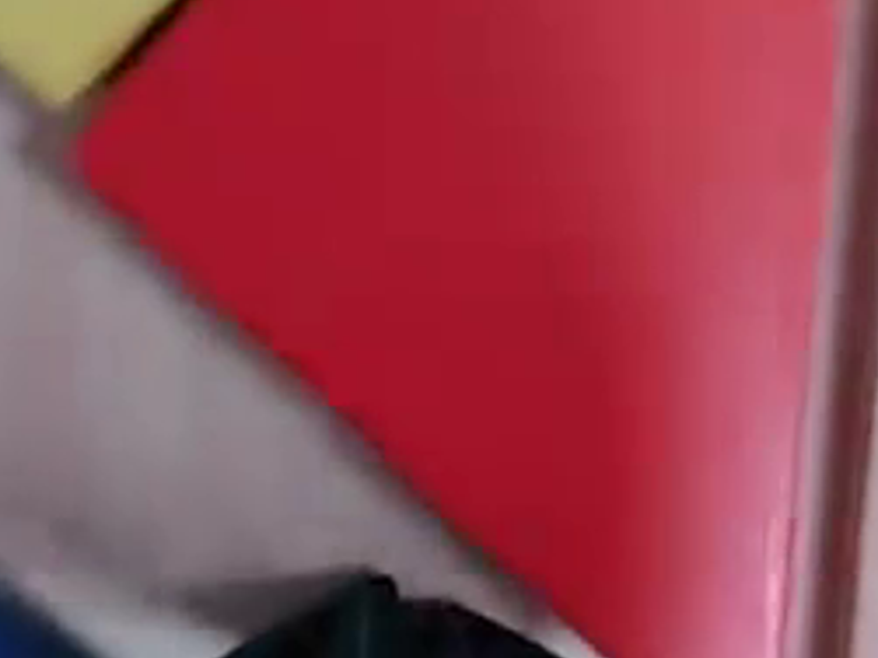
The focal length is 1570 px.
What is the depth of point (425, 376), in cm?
11.1
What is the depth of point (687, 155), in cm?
10.4
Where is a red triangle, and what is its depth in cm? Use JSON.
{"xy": [484, 134], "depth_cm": 10.4}
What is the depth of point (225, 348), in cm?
11.6
